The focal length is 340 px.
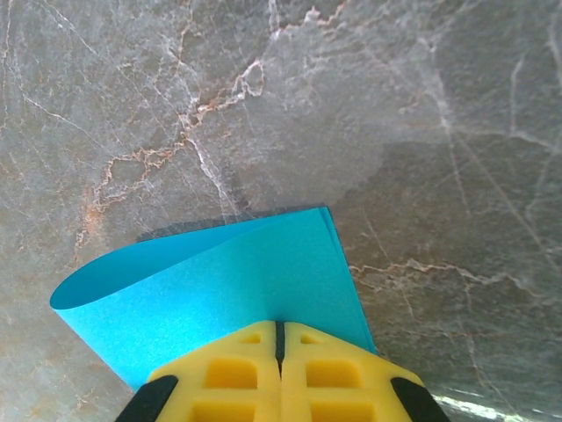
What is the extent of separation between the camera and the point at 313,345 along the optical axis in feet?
0.25

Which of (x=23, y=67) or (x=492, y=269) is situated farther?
(x=23, y=67)

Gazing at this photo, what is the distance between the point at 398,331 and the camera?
0.07 meters

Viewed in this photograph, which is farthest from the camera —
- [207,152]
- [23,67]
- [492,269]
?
[23,67]

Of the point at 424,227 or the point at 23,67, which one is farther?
the point at 23,67

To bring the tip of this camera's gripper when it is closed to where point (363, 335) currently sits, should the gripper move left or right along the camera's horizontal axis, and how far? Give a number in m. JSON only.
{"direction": "right", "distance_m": 0.018}

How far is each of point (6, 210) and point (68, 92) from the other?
89 millimetres

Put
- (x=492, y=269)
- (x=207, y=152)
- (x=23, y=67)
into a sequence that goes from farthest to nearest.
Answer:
(x=23, y=67) → (x=207, y=152) → (x=492, y=269)

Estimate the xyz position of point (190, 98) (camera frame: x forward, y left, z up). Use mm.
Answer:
(79, 22, 25)

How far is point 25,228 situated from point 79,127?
7.8 cm

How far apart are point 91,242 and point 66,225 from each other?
0.049 ft

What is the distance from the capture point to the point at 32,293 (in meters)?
0.18

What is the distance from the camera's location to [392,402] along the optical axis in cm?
5.5

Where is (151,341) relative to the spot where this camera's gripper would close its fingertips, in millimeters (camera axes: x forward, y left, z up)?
(13, 42, -6)

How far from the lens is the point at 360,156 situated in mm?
64

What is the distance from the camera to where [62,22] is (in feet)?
0.30

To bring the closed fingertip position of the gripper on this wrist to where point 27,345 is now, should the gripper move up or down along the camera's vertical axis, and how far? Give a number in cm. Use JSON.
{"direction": "down", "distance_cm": 5.2}

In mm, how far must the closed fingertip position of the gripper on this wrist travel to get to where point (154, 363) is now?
48

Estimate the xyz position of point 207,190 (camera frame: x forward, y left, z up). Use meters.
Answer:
(0.087, 0.019, 0.005)

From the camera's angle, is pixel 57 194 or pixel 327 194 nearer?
pixel 327 194

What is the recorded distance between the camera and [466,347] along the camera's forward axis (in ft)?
0.23

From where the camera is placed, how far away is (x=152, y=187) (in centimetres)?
9.8

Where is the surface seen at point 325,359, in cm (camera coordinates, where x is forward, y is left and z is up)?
(7.0, -0.8, -3.1)

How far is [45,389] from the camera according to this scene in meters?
0.23

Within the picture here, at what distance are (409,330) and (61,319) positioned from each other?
0.569 ft

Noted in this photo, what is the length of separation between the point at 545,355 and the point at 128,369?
116 mm
